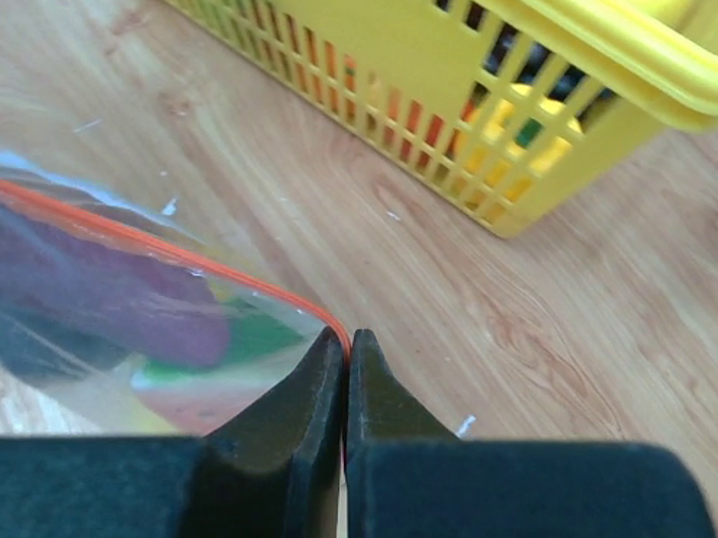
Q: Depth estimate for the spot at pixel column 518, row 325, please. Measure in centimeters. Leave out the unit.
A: 38.9
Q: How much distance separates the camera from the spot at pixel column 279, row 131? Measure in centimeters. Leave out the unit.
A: 42.8
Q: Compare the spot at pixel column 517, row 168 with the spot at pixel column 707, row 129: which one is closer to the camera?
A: spot at pixel column 707, row 129
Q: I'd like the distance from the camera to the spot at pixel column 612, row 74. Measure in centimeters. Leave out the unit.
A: 18.4
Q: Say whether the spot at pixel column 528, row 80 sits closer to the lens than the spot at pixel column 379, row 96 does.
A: Yes
